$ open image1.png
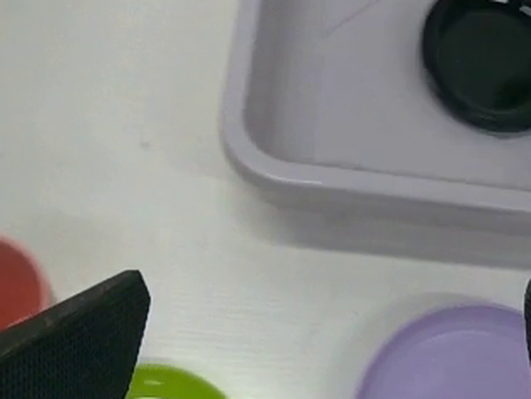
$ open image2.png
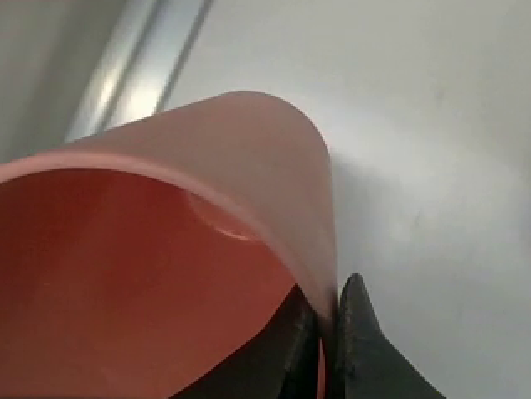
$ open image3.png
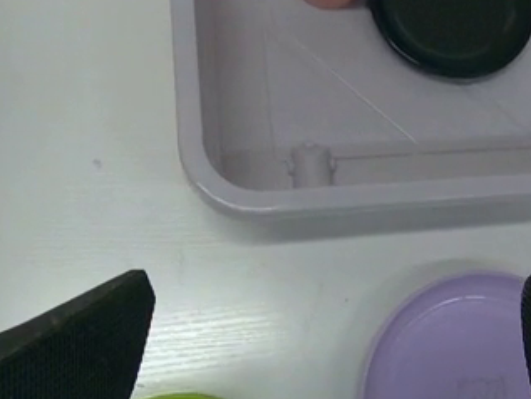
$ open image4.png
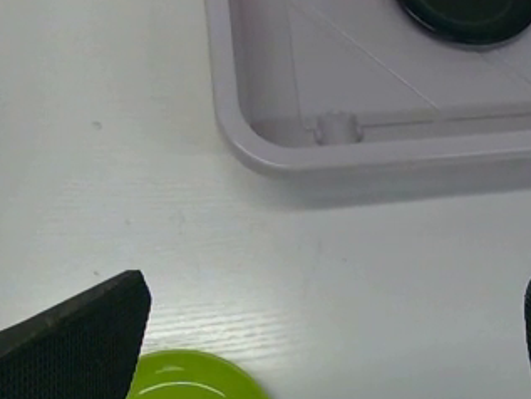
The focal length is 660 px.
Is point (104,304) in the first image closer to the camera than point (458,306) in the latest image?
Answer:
Yep
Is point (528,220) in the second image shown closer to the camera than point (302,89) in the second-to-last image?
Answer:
Yep
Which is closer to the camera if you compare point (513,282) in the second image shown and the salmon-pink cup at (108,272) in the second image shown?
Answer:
salmon-pink cup at (108,272) in the second image shown
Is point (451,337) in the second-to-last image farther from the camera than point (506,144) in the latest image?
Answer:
Yep
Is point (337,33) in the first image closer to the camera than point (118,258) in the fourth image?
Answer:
Nope
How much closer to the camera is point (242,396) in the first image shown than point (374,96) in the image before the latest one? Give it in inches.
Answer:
2.9
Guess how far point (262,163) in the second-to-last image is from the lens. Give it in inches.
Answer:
20.9
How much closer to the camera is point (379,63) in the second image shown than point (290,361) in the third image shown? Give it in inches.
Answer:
3.7
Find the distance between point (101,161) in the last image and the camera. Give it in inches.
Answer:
20.7
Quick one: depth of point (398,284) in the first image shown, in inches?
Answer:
19.9
